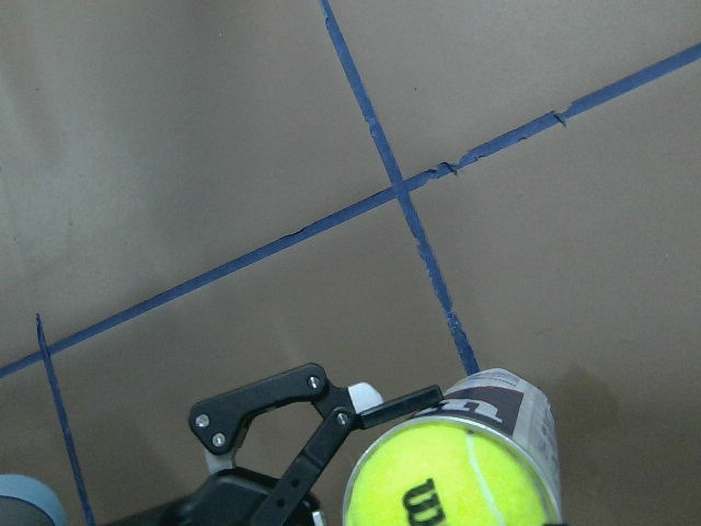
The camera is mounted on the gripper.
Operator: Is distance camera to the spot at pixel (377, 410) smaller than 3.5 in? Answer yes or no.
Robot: No
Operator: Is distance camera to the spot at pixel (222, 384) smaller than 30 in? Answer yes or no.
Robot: Yes
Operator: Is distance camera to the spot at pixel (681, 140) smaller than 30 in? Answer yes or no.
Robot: Yes
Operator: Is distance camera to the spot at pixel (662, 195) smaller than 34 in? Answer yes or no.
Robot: Yes
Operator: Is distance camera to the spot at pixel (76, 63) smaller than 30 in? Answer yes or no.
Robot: Yes
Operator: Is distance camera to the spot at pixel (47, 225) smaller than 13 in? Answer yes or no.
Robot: No
